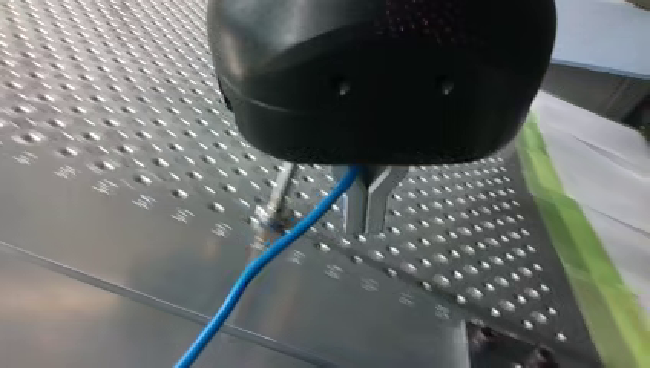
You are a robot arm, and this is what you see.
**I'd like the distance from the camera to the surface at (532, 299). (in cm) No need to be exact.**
That's 27 centimetres.

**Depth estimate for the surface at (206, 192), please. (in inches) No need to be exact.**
It's roughly 10 inches from the lens.

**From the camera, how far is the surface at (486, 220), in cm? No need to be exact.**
33 centimetres from the camera.

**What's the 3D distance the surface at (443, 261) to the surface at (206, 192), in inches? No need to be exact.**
About 6 inches, straight-line.

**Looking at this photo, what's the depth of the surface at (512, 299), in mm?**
The depth is 267 millimetres.

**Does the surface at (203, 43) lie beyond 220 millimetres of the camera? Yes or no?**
yes

